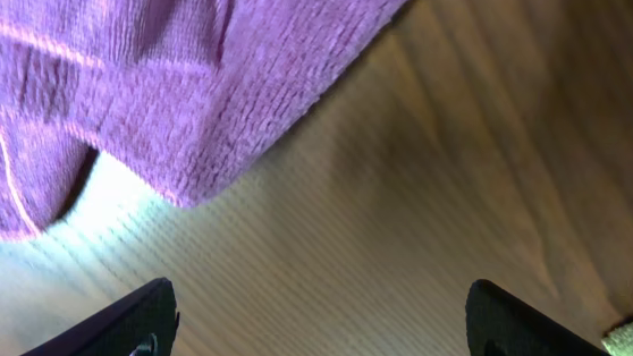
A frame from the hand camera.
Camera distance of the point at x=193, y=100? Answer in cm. around 14 centimeters
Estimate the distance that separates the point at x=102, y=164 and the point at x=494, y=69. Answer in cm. around 18 centimeters
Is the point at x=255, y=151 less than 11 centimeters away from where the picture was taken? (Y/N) N
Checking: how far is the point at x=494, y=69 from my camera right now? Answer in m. around 0.15 meters
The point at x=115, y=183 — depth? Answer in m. around 0.17 meters
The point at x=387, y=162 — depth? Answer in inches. around 6 inches
